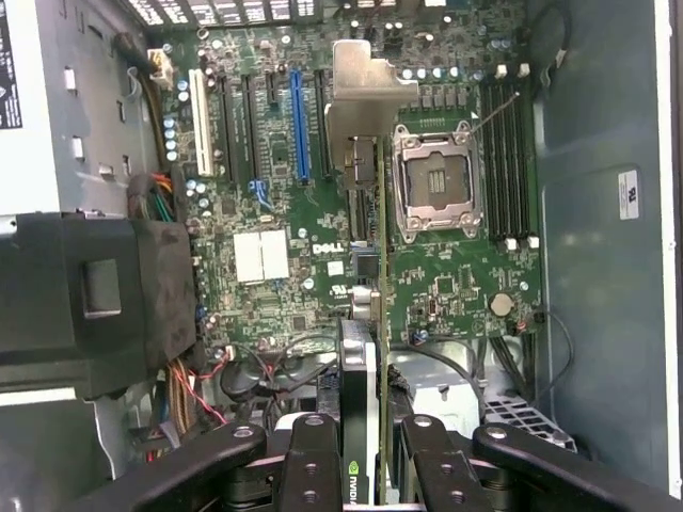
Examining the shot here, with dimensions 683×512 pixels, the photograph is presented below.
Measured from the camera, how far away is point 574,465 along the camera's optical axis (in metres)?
0.09

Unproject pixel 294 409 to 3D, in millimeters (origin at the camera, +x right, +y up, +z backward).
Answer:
(-35, -110, -312)

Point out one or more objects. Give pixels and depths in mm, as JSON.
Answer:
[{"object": "green motherboard", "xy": [279, 213], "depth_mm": 364}]

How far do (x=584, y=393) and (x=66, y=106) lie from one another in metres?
0.41

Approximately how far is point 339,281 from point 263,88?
17.8 cm

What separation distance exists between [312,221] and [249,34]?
0.17 meters

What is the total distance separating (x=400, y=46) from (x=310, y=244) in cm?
18.8

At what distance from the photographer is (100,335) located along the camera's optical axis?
23.0 cm

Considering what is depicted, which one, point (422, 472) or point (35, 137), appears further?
point (35, 137)

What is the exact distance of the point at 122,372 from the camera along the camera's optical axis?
0.785ft

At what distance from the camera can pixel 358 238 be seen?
36.7 centimetres

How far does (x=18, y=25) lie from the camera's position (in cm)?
21.0

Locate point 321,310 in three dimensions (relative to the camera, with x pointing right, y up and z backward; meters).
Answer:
(-0.017, -0.044, -0.371)

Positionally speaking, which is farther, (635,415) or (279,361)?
(279,361)

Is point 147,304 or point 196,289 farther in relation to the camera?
point 196,289

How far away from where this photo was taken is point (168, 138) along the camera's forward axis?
349 mm

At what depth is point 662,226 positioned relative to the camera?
0.758 ft

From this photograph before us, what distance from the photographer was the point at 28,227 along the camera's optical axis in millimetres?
213
